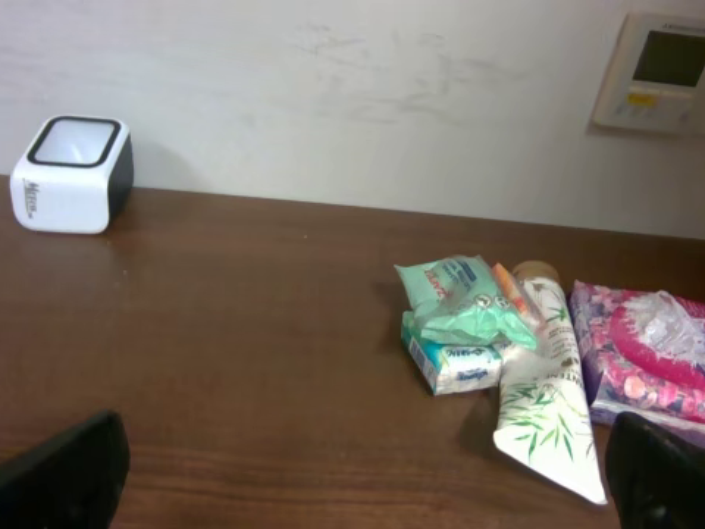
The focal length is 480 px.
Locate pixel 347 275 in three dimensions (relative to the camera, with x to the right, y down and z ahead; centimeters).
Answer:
(-0.5, 1.1, 47.6)

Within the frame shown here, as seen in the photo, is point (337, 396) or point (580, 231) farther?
point (580, 231)

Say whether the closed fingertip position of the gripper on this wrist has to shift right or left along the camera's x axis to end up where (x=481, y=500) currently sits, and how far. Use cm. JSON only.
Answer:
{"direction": "right", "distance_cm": 7.3}

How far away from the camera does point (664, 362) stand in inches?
12.39

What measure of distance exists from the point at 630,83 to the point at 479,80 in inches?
7.09

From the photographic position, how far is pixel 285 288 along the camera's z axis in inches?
17.54

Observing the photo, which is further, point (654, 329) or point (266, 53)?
point (266, 53)

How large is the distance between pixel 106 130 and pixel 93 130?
0.043 feet

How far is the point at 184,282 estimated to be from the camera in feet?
1.43

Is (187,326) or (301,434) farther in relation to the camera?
(187,326)

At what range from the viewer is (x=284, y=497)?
0.865 ft

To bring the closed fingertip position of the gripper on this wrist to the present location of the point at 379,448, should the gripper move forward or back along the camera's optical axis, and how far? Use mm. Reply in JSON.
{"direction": "forward", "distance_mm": 204}

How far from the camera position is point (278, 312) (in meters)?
0.41

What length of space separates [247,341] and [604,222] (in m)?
0.53

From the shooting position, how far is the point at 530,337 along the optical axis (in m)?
0.34

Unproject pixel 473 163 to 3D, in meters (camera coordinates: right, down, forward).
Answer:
(0.156, -0.130, 0.610)

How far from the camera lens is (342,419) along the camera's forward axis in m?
0.32

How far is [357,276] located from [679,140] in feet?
1.53

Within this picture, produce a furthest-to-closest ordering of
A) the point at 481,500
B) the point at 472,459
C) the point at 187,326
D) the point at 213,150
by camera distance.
the point at 213,150 → the point at 187,326 → the point at 472,459 → the point at 481,500

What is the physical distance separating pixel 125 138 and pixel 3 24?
182 millimetres

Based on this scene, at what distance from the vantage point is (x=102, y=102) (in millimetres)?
563

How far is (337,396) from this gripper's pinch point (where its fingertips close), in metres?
0.25

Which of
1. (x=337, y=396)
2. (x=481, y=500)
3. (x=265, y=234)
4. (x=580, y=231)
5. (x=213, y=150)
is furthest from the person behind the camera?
(x=580, y=231)

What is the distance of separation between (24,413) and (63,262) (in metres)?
0.19

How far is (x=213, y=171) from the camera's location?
0.61 meters

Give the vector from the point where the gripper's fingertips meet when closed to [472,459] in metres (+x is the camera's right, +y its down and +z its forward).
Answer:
(0.074, 0.089, 0.205)

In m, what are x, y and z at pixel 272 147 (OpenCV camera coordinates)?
(-0.100, -0.146, 0.597)
